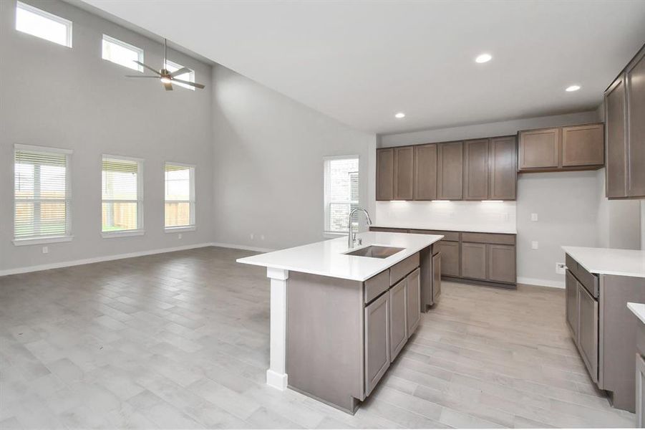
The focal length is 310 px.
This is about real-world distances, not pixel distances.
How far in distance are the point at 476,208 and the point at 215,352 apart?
4674mm

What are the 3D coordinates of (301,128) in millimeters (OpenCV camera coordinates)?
(-494, -2052, 7469)

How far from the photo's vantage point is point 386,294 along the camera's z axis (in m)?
2.32

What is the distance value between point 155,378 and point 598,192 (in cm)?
590

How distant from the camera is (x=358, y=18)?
7.82 feet

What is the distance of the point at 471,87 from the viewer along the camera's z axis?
3.76m

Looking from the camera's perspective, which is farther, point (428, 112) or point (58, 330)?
point (428, 112)

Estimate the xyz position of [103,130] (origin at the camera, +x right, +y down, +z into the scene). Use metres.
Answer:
(-4.69, -1.82, 6.72)

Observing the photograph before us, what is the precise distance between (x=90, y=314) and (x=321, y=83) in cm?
379

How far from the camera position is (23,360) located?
2.59m

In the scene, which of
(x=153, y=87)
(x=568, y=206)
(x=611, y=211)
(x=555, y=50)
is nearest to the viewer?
(x=555, y=50)

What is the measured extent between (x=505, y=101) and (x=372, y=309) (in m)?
3.72

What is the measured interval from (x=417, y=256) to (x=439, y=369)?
1026 mm

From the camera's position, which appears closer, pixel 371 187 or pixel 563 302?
pixel 563 302

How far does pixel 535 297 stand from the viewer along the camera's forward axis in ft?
14.5

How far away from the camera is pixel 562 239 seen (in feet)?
15.9

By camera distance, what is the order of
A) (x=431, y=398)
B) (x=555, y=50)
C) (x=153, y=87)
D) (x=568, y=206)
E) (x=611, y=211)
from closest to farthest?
1. (x=431, y=398)
2. (x=555, y=50)
3. (x=611, y=211)
4. (x=568, y=206)
5. (x=153, y=87)

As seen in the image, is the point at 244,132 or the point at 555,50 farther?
the point at 244,132

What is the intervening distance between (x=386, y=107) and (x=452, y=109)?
3.20 feet

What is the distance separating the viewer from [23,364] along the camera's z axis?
8.27 feet

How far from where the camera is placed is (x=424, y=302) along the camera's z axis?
147 inches

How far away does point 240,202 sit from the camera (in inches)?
340

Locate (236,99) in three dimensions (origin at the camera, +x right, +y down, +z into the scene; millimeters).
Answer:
(-2343, -3153, 8562)
